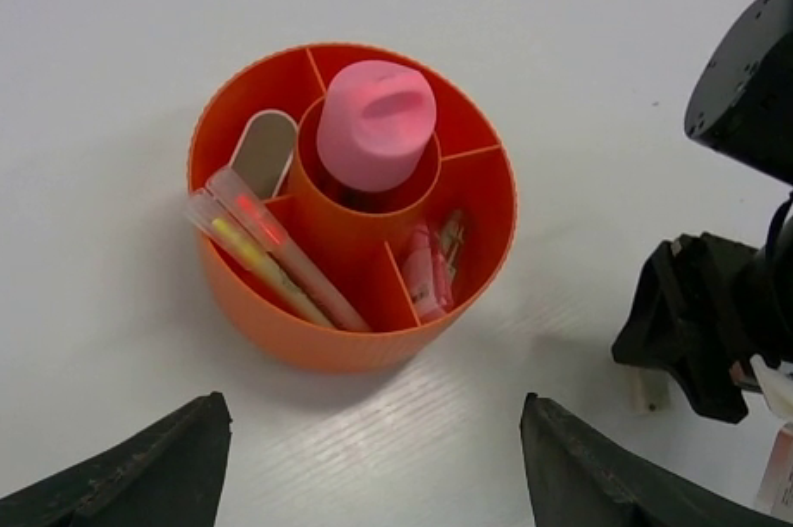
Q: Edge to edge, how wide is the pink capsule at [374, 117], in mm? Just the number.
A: 43
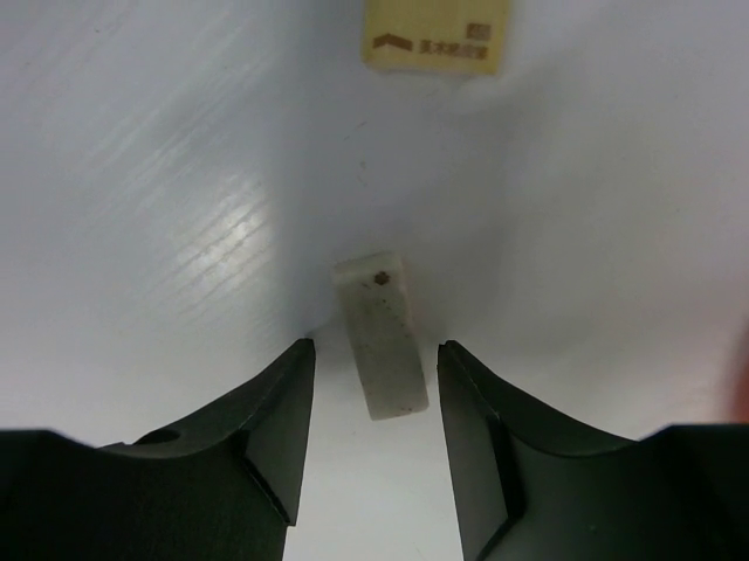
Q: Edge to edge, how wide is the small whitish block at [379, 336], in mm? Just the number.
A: 20
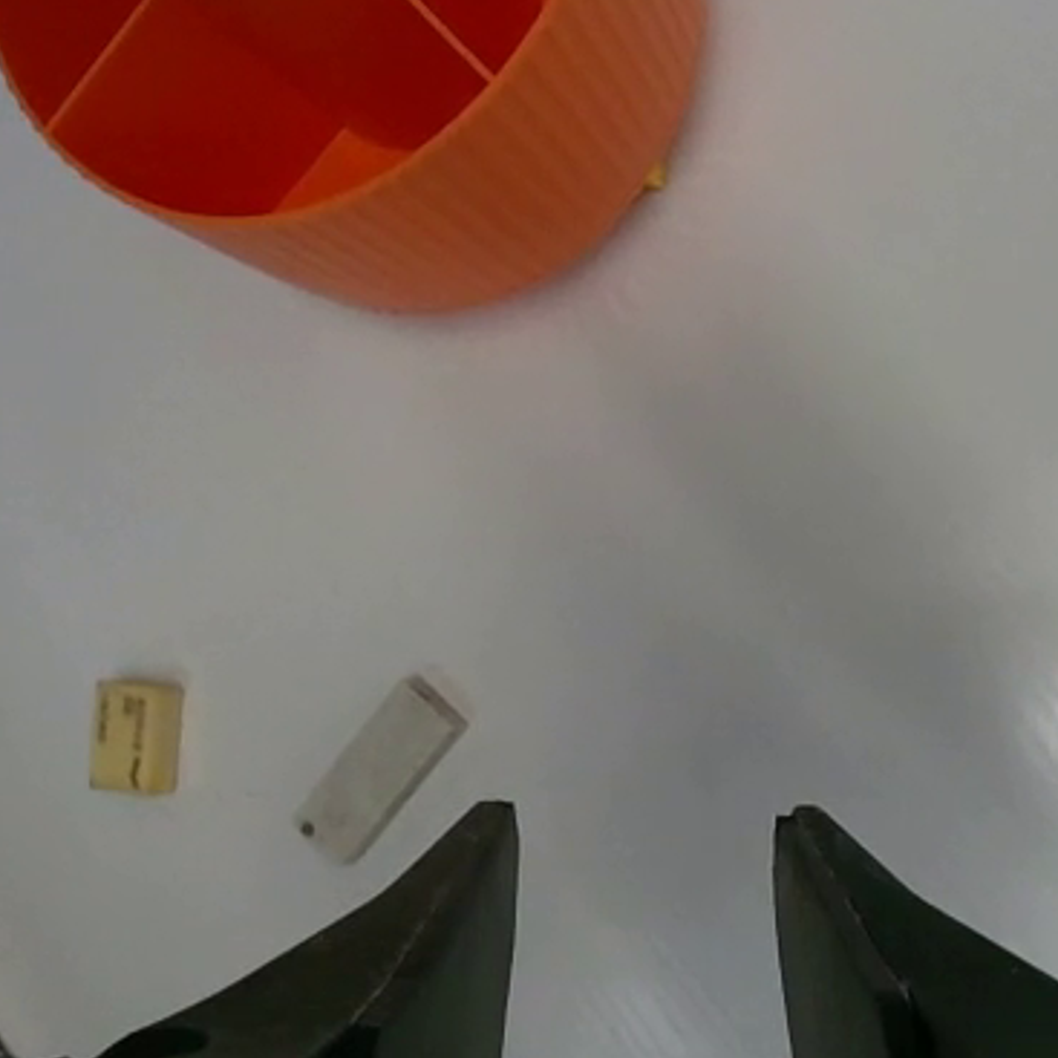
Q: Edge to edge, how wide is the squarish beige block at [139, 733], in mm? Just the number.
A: 25
